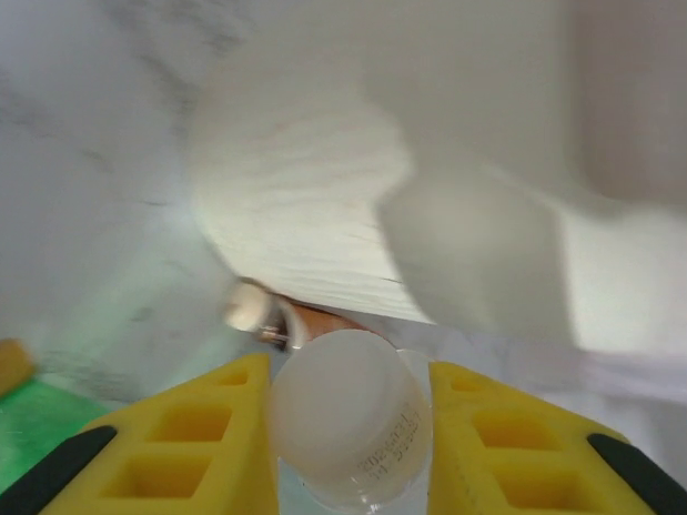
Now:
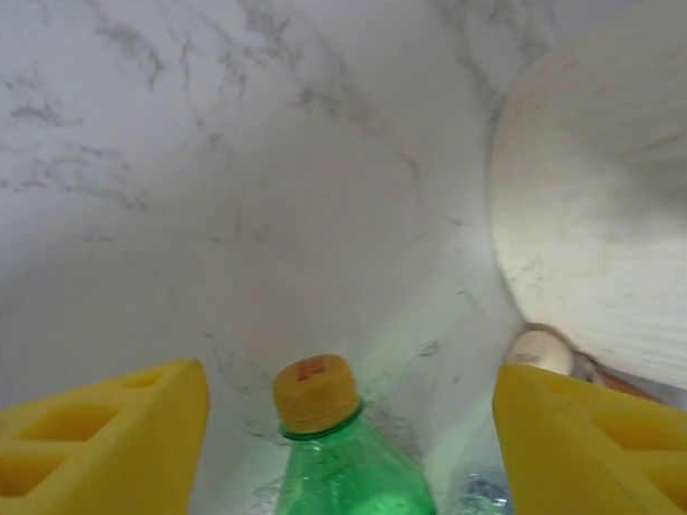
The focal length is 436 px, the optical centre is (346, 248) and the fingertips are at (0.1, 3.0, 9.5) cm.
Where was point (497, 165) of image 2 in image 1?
[190, 151]
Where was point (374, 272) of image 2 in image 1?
[67, 259]
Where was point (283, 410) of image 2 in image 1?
out of view
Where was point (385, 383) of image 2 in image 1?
[96, 350]
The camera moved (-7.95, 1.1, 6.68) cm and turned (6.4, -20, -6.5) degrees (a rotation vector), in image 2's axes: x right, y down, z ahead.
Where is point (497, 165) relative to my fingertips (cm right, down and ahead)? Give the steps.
Match in image 1: (190, 151)
Lens distortion: small
With the camera's turn undone = (190, 151) rotated by (-6.4, 20, 6.5) degrees = (358, 198)
Disparity in x = 358 - 497 = -139 px
Pixels from centre = 358 - 346 = 12 px
Depth = (focal length * move right - pixels from centre * move ahead) / disparity = (436 * (-7.95) - 12 * 6.68) / (-139) = (-3466.2 - 80.16) / (-139) = -3546.36 / (-139) = 25.5 cm
Right of the camera = (x - centre x) * depth / focal length = (497 - 346) * 25.5 / 436 = 8.8 cm
Down from the camera = (y - centre y) * depth / focal length = (165 - 248) * 25.5 / 436 = -4.9 cm
From the fingertips = (right, down, depth) - fingertips = (8.8, -4.9, 25.5) - (0.1, 3.0, 9.5) = (8.7, -7.9, 16.0) cm
Is that point where the fingertips would close? no
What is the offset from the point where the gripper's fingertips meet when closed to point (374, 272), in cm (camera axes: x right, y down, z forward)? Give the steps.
Match in image 1: (67, 259)
Lens distortion: small
With the camera's turn undone = (67, 259) rotated by (-6.4, 20, 6.5) degrees = (245, 284)
Disparity in x = 245 - 374 = -129 px
Pixels from centre = 245 - 346 = -101 px
Depth = (focal length * move right - pixels from centre * move ahead) / disparity = (436 * (-7.95) - (-101) * 6.68) / (-129) = (-3466.2 - (-674.68)) / (-129) = -2791.52 / (-129) = 21.6 cm
Right of the camera = (x - centre x) * depth / focal length = (374 - 346) * 21.6 / 436 = 1.4 cm
Down from the camera = (y - centre y) * depth / focal length = (272 - 248) * 21.6 / 436 = 1.2 cm
From the fingertips = (right, down, depth) - fingertips = (1.4, 1.2, 21.6) - (0.1, 3.0, 9.5) = (1.3, -1.8, 12.1) cm
Is that point where the fingertips would close? no
